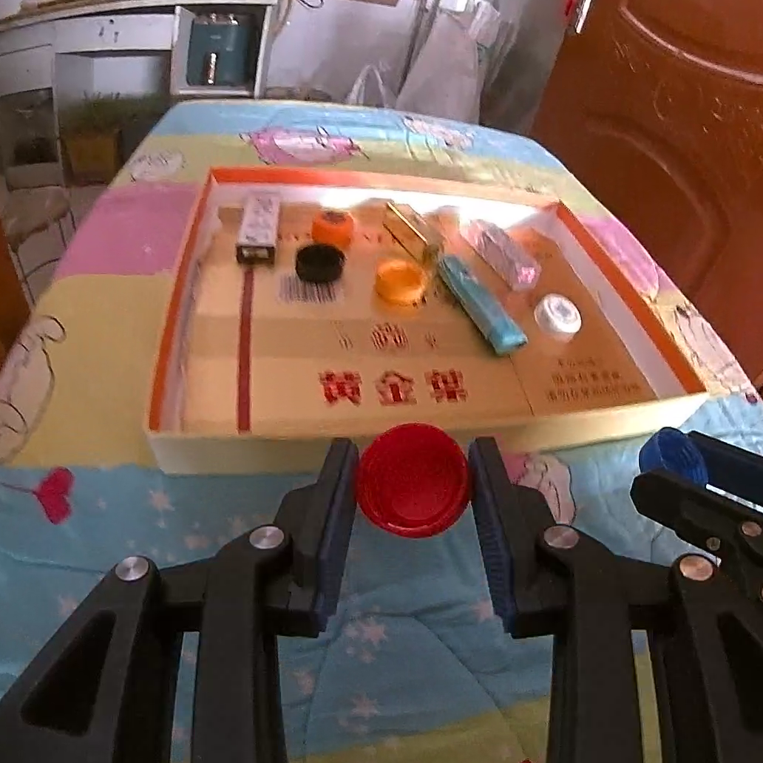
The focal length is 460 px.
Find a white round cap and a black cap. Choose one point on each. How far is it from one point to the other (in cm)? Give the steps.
White round cap: pixel (557, 315), depth ≈ 28.2 cm
Black cap: pixel (319, 262), depth ≈ 26.4 cm
Offset in the image plane ≈ 15.2 cm
Depth offset = 28.2 − 26.4 = 1.8 cm
Total distance = √(offset in the image plane² + depth offset²) = √(15.2² + 1.8²) = 15.3 cm
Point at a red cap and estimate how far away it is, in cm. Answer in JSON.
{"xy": [413, 472], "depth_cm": 11.9}
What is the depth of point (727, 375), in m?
0.32
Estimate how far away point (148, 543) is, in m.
0.14
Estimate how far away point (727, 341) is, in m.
0.58
